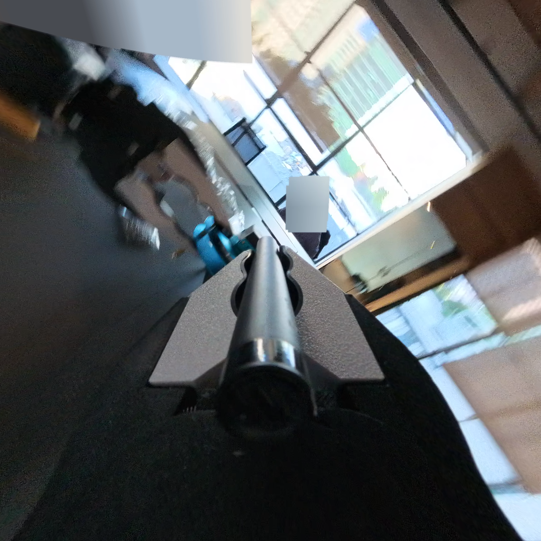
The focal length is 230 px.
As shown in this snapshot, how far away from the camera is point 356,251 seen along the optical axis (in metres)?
3.467

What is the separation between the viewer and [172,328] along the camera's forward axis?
8.0 centimetres

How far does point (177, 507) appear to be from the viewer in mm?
40

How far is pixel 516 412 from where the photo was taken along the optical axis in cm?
314.9

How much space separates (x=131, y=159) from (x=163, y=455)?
0.233 m

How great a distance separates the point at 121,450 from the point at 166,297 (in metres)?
0.228

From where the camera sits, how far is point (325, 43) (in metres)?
2.972

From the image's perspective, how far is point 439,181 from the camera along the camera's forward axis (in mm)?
2941

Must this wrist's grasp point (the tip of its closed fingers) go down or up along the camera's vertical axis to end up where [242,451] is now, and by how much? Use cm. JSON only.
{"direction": "down", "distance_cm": 5.0}

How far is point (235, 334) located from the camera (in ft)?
0.212

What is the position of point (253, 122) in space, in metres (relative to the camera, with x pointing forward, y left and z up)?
(3.582, 0.269, 2.341)

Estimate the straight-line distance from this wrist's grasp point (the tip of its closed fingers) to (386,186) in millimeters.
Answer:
3629

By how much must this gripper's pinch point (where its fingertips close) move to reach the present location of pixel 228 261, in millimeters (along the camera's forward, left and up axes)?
(74, 40, -4)

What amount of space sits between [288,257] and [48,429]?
18.3 centimetres

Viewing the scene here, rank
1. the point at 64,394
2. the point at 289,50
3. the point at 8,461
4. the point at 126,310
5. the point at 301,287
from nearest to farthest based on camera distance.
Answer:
1. the point at 301,287
2. the point at 8,461
3. the point at 64,394
4. the point at 126,310
5. the point at 289,50

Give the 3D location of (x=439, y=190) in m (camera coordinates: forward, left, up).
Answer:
(2.564, -1.908, 0.909)

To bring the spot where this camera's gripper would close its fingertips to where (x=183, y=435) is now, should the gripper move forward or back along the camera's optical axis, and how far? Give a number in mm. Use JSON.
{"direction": "back", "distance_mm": 104}

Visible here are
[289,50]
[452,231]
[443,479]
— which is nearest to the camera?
[443,479]

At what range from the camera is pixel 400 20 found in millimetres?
2465

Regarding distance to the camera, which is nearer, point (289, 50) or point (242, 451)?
point (242, 451)

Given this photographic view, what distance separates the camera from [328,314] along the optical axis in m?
0.085

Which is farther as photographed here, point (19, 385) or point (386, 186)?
point (386, 186)

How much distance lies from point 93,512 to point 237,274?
0.081 metres

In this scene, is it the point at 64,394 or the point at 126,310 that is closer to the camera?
the point at 64,394

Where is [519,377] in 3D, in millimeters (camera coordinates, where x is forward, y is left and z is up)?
(3029, -3319, -1423)

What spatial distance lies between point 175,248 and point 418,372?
309mm

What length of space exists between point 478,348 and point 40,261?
456.3 cm
